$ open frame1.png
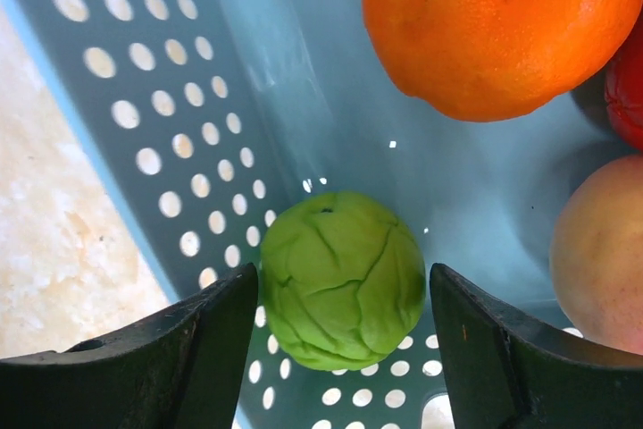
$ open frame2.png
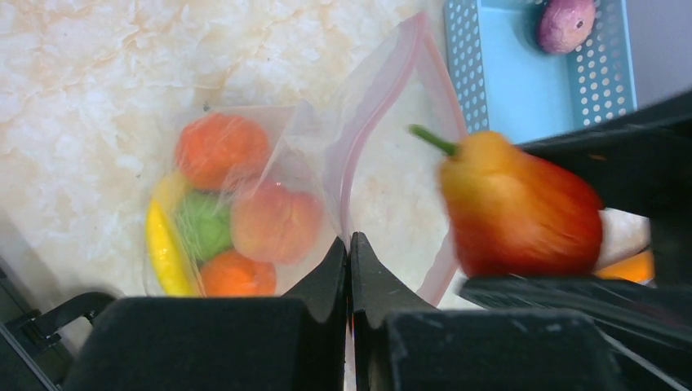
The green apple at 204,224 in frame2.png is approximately 1.9 inches in width.
